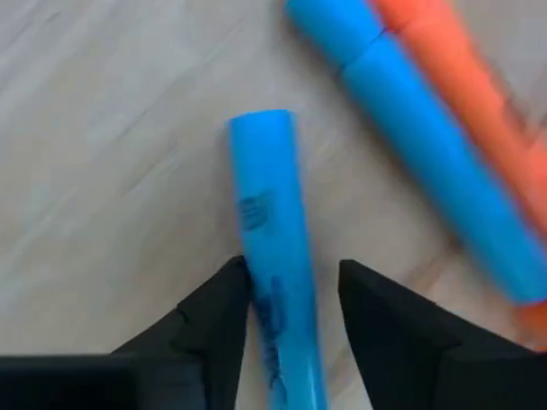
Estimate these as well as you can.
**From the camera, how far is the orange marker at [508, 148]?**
9.6 cm

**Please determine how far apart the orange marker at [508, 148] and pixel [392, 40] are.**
4.1 cm

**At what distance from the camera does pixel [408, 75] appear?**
8.6 cm

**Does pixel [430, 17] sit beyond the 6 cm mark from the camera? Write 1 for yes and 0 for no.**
1

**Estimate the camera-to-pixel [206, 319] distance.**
6.9 cm

